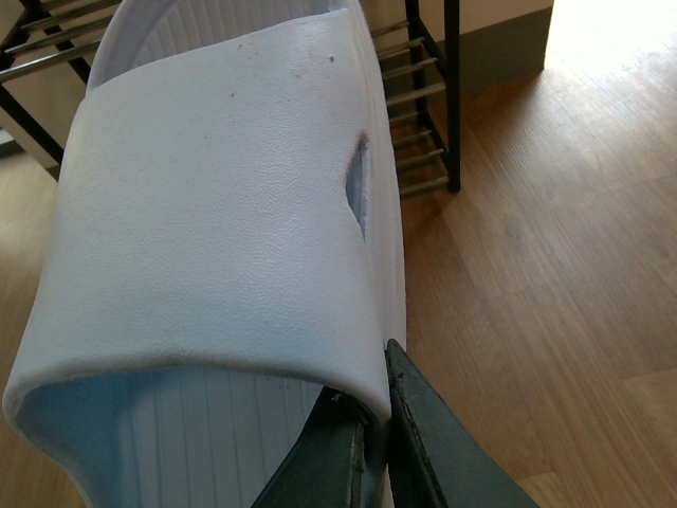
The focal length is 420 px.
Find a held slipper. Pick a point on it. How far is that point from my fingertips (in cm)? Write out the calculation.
Where the fingertips would meet: at (371, 353), depth: about 10.0 cm
Held slipper: at (212, 212), depth: about 7.9 cm
Forward = object depth - fingertip depth = 7.9 - 10.0 = -2.1 cm
Right of the fingertips: about -3.1 cm
Down from the fingertips: about -3.1 cm
Total distance = sqrt(forward^2 + right^2 + down^2) = sqrt((-2.1)^2 + (-3.1)^2 + (-3.1)^2) = 4.9 cm
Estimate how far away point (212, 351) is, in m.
0.065
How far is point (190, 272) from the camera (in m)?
0.072
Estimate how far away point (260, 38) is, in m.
0.102
